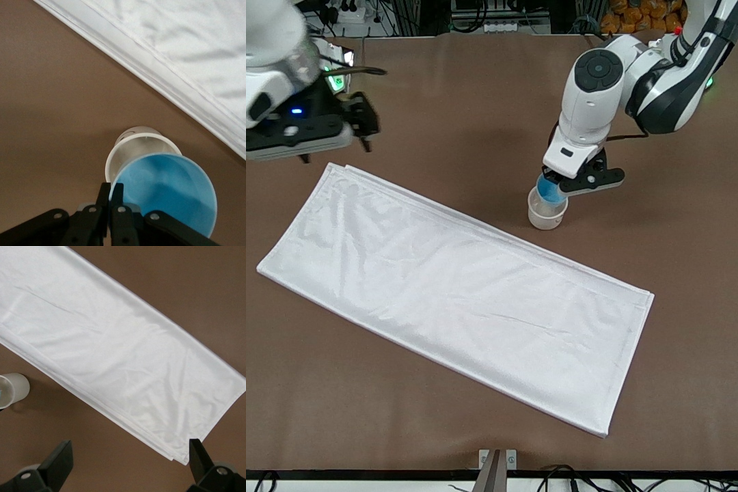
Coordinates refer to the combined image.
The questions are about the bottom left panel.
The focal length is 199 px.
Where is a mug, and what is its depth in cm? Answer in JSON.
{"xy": [15, 389], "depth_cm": 54.1}
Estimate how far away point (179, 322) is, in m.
0.607
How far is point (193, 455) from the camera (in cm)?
13.5
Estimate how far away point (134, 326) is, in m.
0.607
